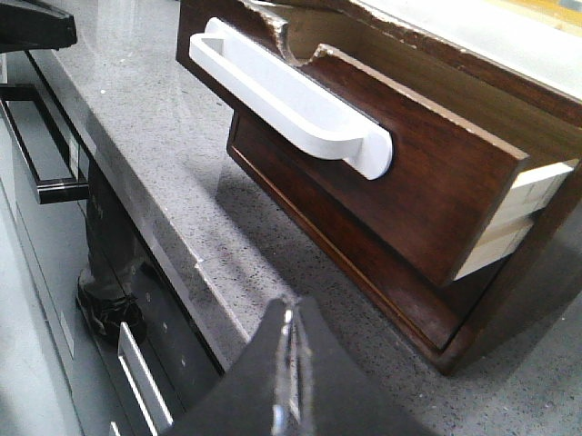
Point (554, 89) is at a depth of 25.8 centimeters.
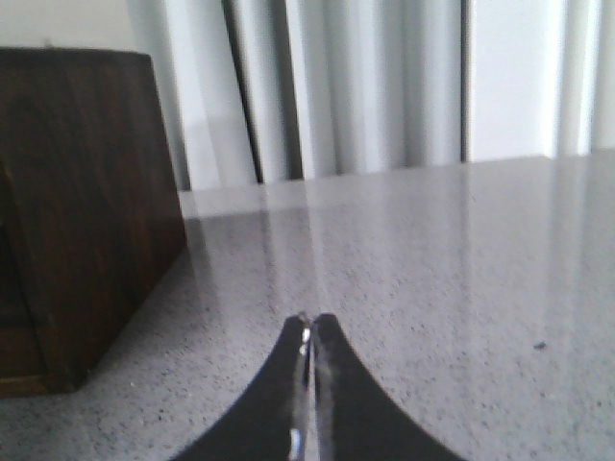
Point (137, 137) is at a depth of 40.8 centimeters.
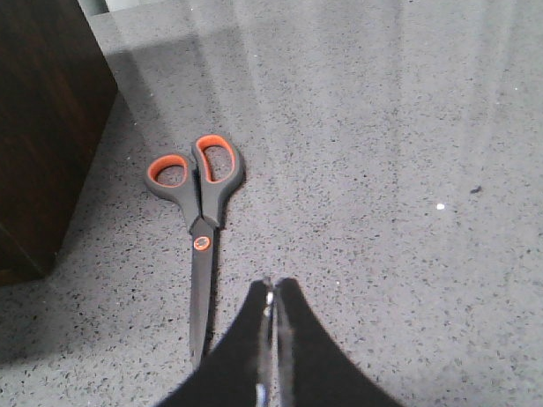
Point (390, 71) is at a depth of 40.4 centimeters.
